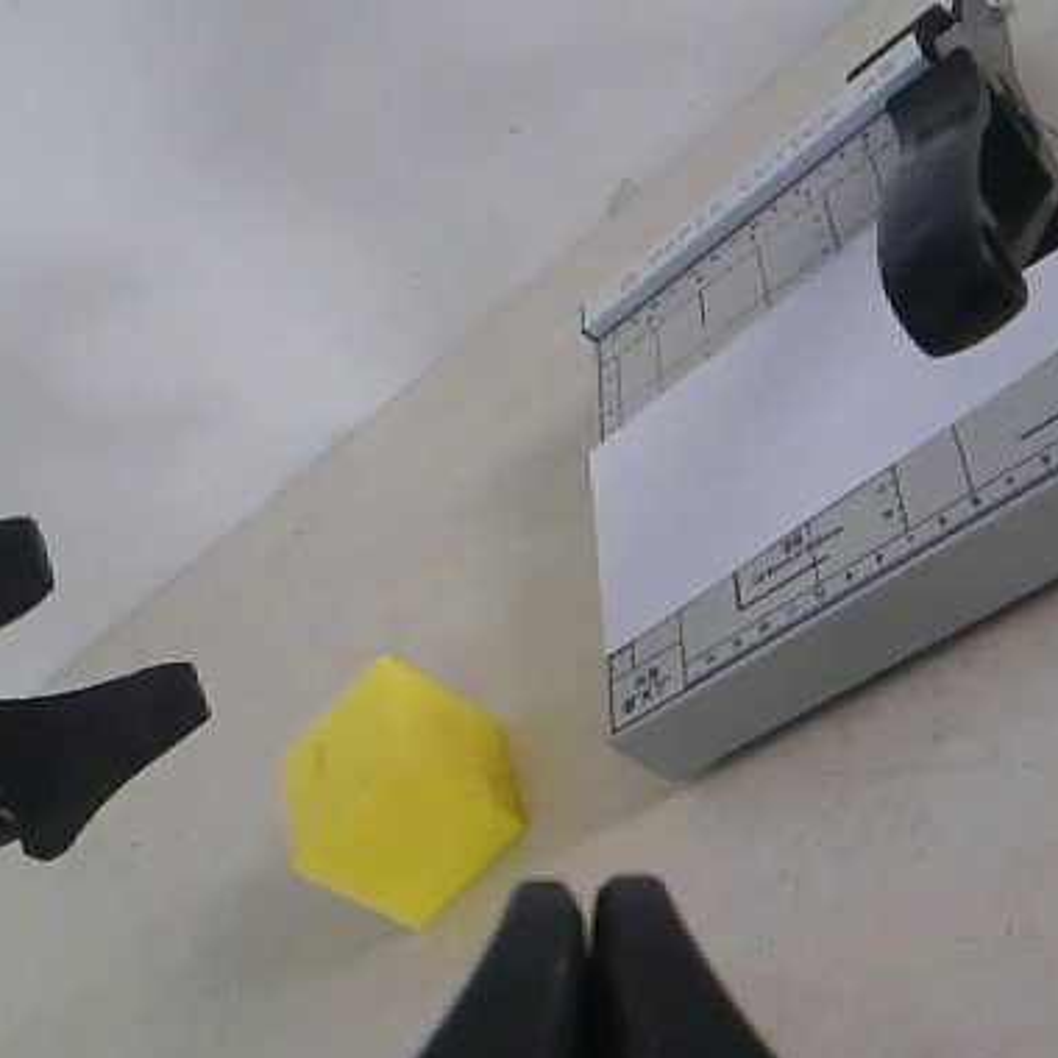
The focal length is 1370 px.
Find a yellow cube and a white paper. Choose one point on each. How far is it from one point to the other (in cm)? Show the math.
Yellow cube: at (396, 786), depth ≈ 47.0 cm
White paper: at (817, 396), depth ≈ 43.2 cm
Difference across the image ≈ 18.8 cm
Depth difference = 47.0 − 43.2 = 3.8 cm
Distance = √(difference across the image² + depth difference²) = √(18.8² + 3.8²) = 19.2 cm
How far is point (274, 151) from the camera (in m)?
0.67
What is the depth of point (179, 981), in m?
0.63
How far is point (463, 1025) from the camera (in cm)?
9.0
